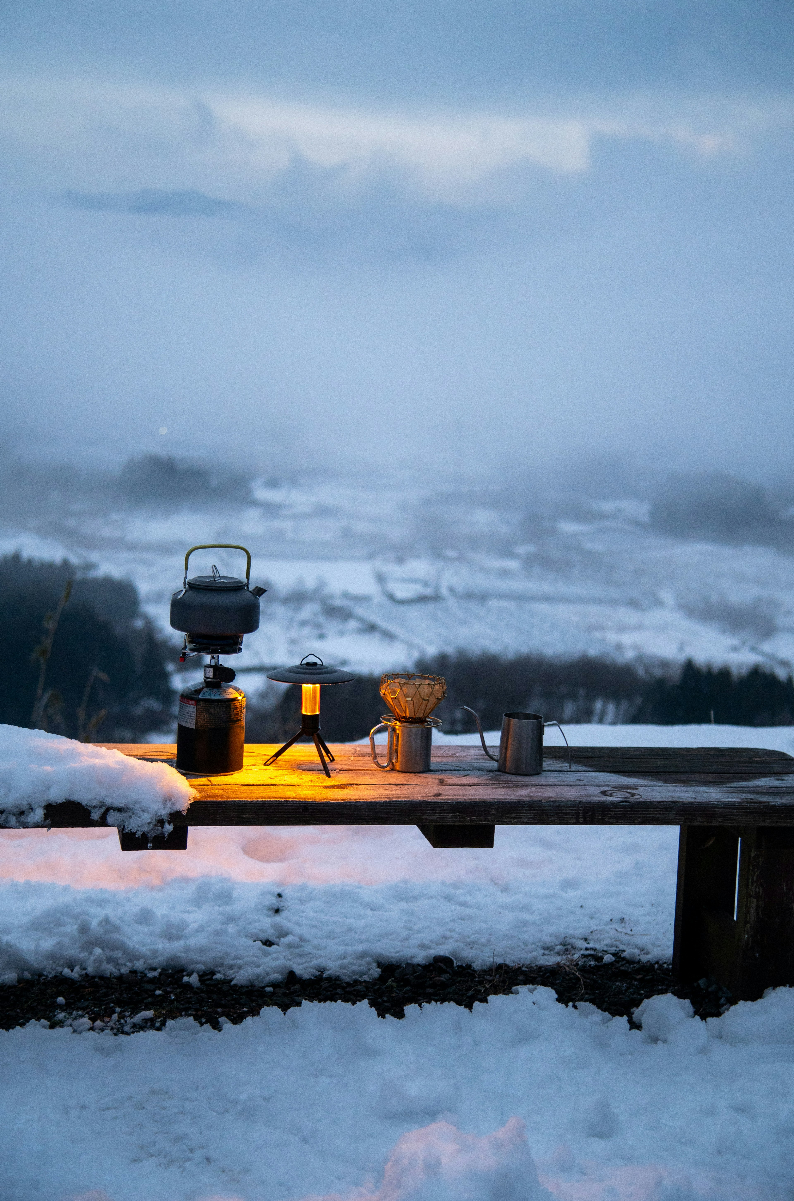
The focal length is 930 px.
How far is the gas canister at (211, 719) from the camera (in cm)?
256.6
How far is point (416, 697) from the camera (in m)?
2.658
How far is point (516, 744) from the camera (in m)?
2.734
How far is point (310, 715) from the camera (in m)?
2.664
